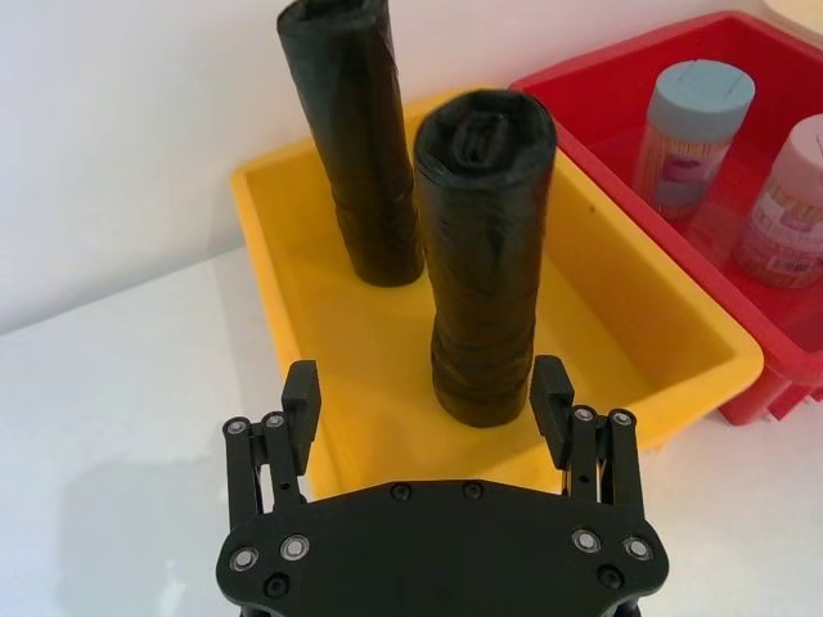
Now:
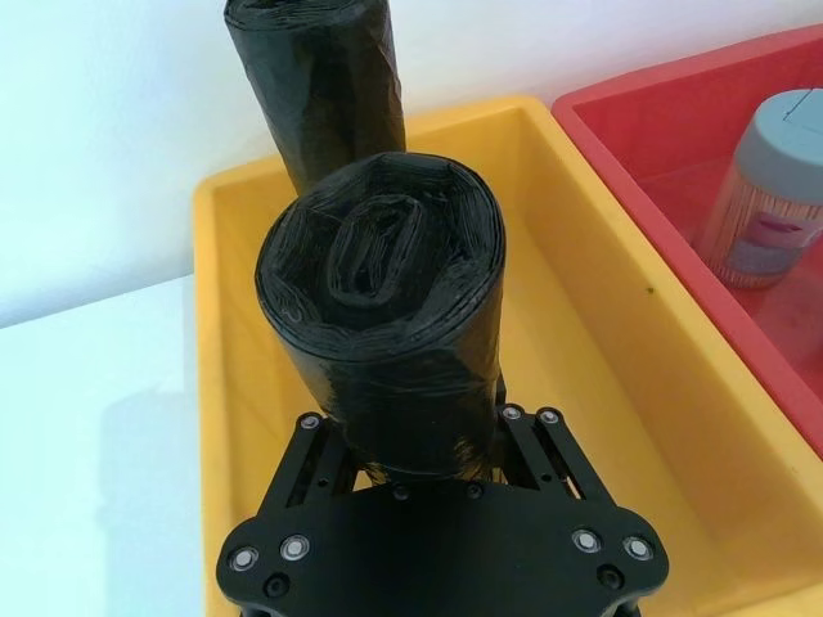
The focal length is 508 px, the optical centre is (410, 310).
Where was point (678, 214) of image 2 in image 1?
[615, 169]
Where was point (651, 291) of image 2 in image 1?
[592, 209]
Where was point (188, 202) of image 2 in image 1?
[217, 190]
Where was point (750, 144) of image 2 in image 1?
[656, 104]
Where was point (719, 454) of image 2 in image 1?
[652, 319]
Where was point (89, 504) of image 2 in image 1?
[165, 435]
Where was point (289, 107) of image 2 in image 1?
[324, 90]
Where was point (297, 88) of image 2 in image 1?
[331, 75]
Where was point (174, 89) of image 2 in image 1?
[210, 94]
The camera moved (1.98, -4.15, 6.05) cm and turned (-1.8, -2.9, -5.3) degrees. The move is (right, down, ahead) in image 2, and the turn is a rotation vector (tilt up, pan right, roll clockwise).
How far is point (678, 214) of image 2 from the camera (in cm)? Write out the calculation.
In image 1: (615, 169)
Lens distortion: small
Without the rotation = (615, 169) rotated by (1.8, 2.9, 5.3) degrees = (661, 170)
Parallax in y = 170 - 214 = -44 px
Pixels from centre = 170 - 310 = -140 px
Depth = (focal length * move down - pixels from centre * move ahead) / parallax = (508 * (-4.15) - (-140) * 6.05) / (-44) = (-2108.2 - (-847)) / (-44) = -1261.2 / (-44) = 28.7 cm
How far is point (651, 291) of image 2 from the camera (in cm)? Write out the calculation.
In image 1: (592, 209)
Lens distortion: small
Without the rotation = (592, 209) rotated by (1.8, 2.9, 5.3) degrees = (632, 209)
Parallax in y = 209 - 291 = -82 px
Pixels from centre = 209 - 310 = -101 px
Depth = (focal length * move down - pixels from centre * move ahead) / parallax = (508 * (-4.15) - (-101) * 6.05) / (-82) = (-2108.2 - (-611.05)) / (-82) = -1497.15 / (-82) = 18.3 cm
